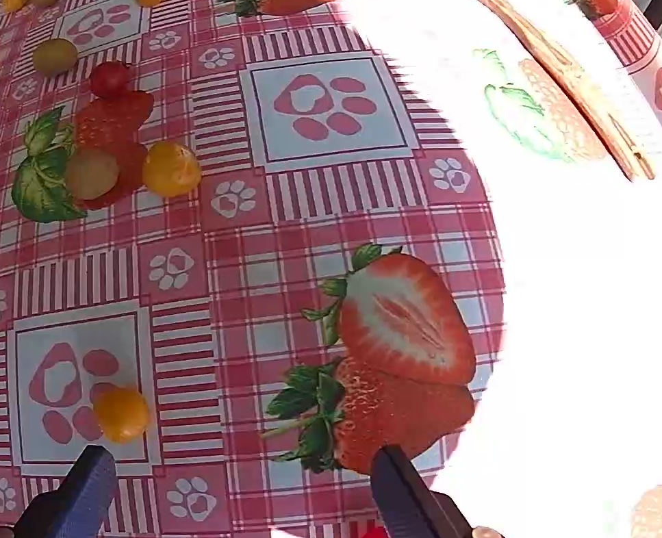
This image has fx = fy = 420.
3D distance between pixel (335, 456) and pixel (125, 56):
24.4 centimeters
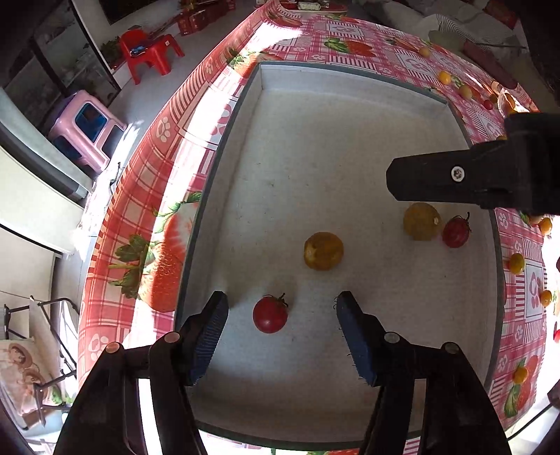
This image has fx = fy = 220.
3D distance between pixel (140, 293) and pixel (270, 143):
14.9 centimeters
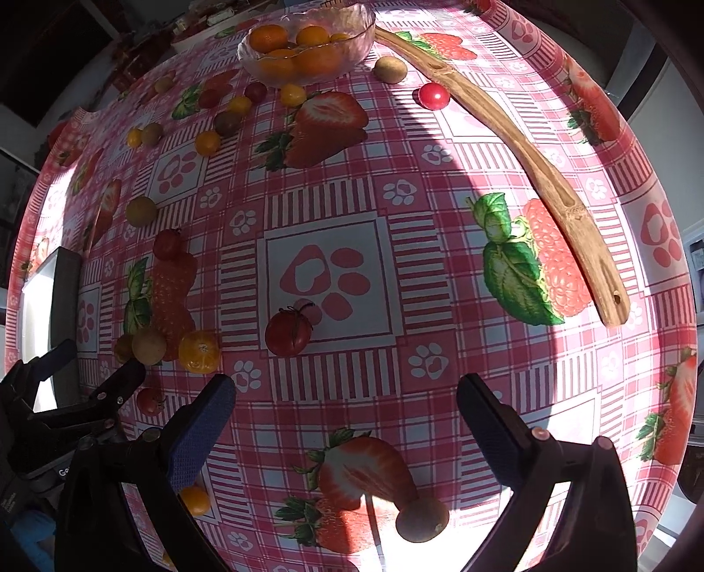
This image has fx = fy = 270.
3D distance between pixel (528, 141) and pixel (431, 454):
20.7 centimeters
